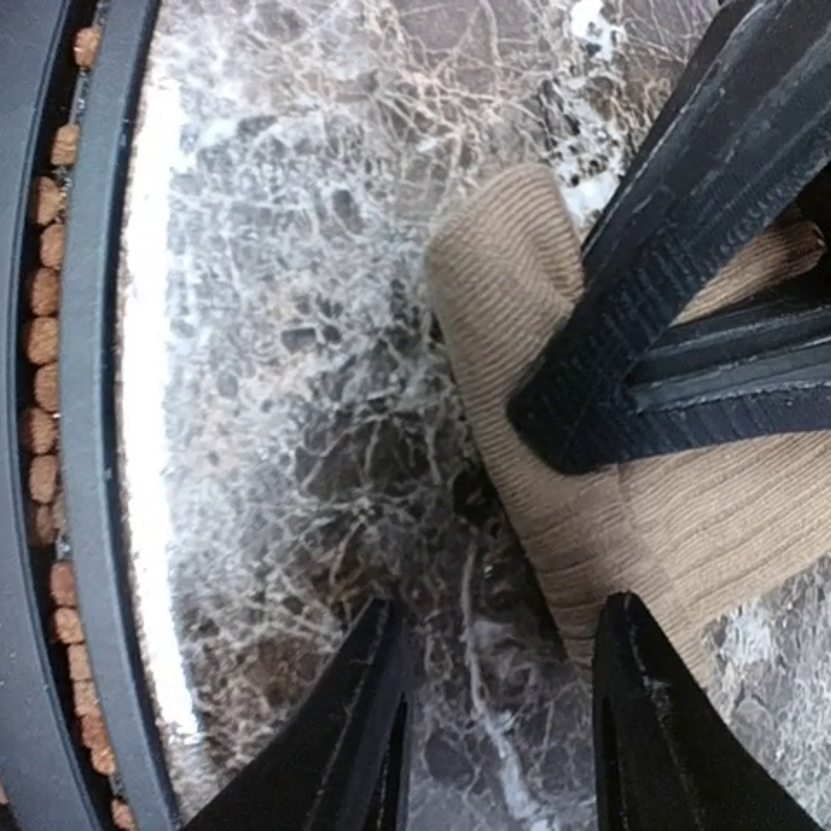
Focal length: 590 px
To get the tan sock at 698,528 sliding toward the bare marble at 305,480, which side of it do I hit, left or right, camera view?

right

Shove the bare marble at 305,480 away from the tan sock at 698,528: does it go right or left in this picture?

left

